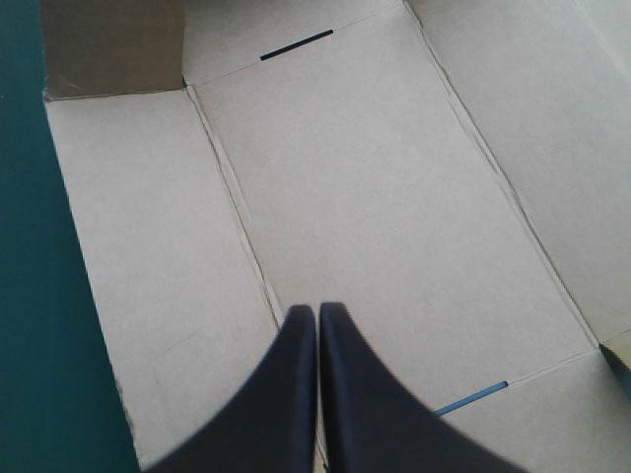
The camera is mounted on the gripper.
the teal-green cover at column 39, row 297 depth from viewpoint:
34 centimetres
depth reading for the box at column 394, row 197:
34 centimetres
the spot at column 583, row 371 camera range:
30 centimetres
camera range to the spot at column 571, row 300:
31 centimetres
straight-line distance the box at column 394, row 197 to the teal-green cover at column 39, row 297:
26 centimetres
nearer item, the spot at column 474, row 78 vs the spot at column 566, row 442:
the spot at column 566, row 442
